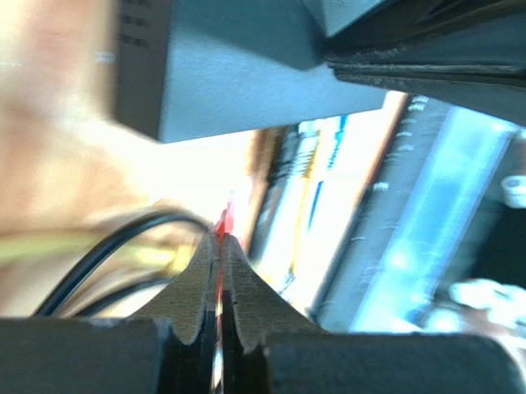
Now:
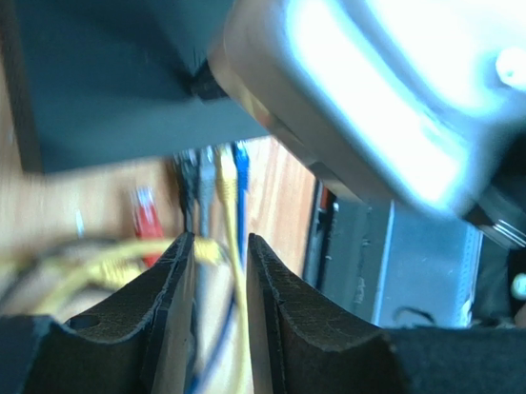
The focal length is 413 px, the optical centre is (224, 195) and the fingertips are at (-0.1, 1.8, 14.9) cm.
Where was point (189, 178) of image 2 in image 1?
[288, 148]
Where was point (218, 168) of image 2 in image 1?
[318, 142]
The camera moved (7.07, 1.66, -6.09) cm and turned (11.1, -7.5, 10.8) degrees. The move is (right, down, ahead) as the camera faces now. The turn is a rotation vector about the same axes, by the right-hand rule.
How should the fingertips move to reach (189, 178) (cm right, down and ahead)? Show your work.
In image 1: (288, 148)
Lens distortion: small
With the camera's turn undone = (288, 148) rotated by (-11.1, 7.5, -10.8) degrees = (341, 211)
Shift in x = 341 - 189 = 152 px
Pixels from centre = 341 - 224 = 117 px
Depth = (focal length * move right - pixels from centre * move ahead) / shift = (413 * 7.07 - 117 * (-6.09)) / 152 = (2919.91 - (-712.53)) / 152 = 3632.44 / 152 = 23.9 cm
Right of the camera = (x - centre x) * depth / focal length = (189 - 224) * 23.9 / 413 = -2.0 cm
Down from the camera = (y - centre y) * depth / focal length = (178 - 195) * 23.9 / 413 = -1.0 cm
Offset = (right, down, depth) - fingertips = (-2.0, -1.0, 23.9) - (-0.1, 1.8, 14.9) = (-1.9, -2.8, 9.0) cm
Is that point where the fingertips would close? no
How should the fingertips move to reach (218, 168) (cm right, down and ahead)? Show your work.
In image 1: (318, 142)
Lens distortion: small
With the camera's turn undone = (318, 142) rotated by (-11.1, 7.5, -10.8) degrees = (371, 199)
Shift in x = 371 - 218 = 153 px
Pixels from centre = 371 - 224 = 147 px
Depth = (focal length * move right - pixels from centre * move ahead) / shift = (413 * 7.07 - 147 * (-6.09)) / 153 = (2919.91 - (-895.23)) / 153 = 3815.14 / 153 = 24.9 cm
Right of the camera = (x - centre x) * depth / focal length = (218 - 224) * 24.9 / 413 = -0.4 cm
Down from the camera = (y - centre y) * depth / focal length = (168 - 195) * 24.9 / 413 = -1.6 cm
Offset = (right, down, depth) - fingertips = (-0.4, -1.6, 24.9) - (-0.1, 1.8, 14.9) = (-0.3, -3.4, 10.0) cm
Is that point where the fingertips would close? no
